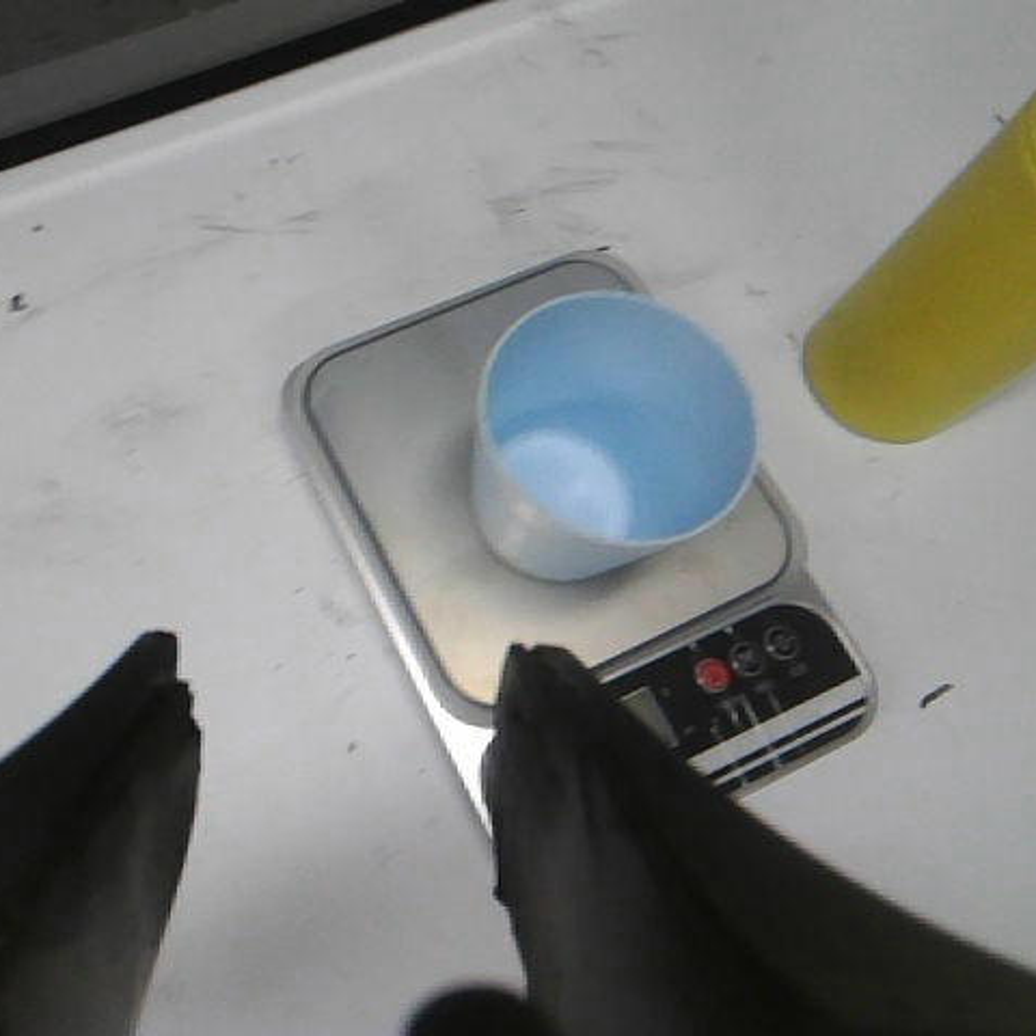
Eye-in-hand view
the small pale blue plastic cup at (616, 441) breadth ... 8 centimetres
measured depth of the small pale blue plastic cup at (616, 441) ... 35 centimetres
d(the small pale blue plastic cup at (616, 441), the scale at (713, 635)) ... 8 centimetres
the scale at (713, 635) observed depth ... 37 centimetres
